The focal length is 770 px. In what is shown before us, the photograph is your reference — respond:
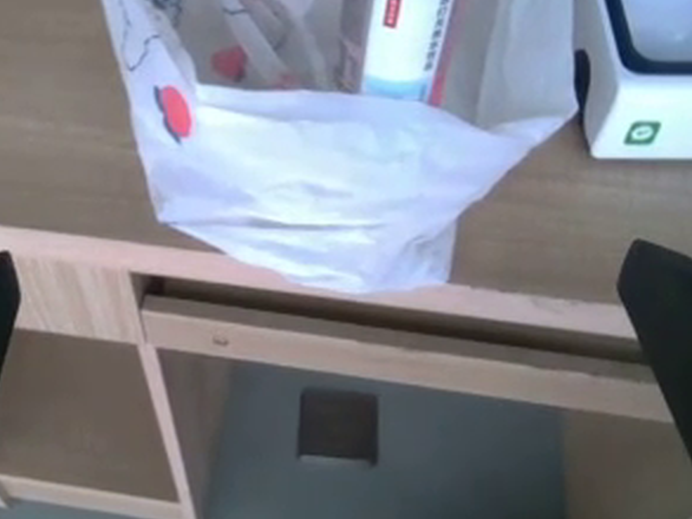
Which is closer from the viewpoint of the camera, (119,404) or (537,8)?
(537,8)

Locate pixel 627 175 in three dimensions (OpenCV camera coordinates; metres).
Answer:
(0.172, -0.050, 0.509)

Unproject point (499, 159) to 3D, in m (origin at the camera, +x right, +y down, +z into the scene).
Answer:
(0.077, -0.050, 0.414)

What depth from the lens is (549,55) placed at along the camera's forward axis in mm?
459

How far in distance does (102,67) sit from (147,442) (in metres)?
0.588

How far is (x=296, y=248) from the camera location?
15.73 inches

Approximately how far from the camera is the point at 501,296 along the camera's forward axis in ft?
1.468

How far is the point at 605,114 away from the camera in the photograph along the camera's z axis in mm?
487

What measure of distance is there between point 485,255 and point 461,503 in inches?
28.80

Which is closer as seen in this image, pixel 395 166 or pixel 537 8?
pixel 395 166

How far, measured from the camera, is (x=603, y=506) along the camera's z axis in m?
0.985

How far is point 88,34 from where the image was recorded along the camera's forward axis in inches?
21.11

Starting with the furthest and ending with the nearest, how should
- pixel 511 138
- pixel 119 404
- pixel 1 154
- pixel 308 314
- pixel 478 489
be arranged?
1. pixel 478 489
2. pixel 119 404
3. pixel 308 314
4. pixel 1 154
5. pixel 511 138

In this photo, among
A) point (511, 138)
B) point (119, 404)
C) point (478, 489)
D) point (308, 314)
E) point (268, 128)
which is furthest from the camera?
point (478, 489)

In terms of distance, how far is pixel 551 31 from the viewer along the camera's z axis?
0.466 meters

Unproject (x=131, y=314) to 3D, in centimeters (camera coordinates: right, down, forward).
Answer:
(-15.2, 4.0, 52.9)

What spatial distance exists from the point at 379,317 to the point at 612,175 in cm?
17.4

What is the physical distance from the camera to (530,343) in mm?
565

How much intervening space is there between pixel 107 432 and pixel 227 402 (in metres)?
0.220

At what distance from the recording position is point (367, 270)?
0.409 m

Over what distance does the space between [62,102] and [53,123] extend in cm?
2.0

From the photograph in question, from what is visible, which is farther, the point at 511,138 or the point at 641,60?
the point at 641,60

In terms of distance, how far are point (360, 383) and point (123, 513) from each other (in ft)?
1.314
